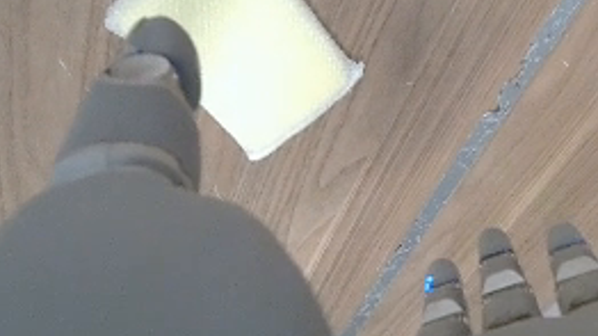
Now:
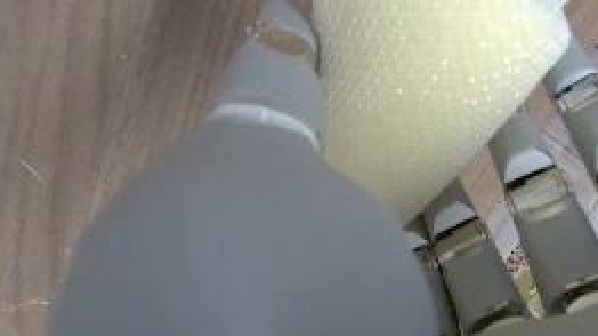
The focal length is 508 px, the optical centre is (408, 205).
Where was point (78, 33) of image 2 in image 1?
out of view
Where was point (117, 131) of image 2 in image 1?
out of view
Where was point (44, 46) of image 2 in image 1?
out of view
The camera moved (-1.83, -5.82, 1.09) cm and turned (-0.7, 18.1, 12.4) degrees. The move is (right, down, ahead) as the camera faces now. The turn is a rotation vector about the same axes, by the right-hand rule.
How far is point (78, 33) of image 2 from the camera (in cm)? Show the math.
In image 1: out of view, so can't triangulate
Depth: about 18.5 cm
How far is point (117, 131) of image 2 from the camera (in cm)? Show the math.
In image 1: out of view, so can't triangulate
Depth: about 21.8 cm
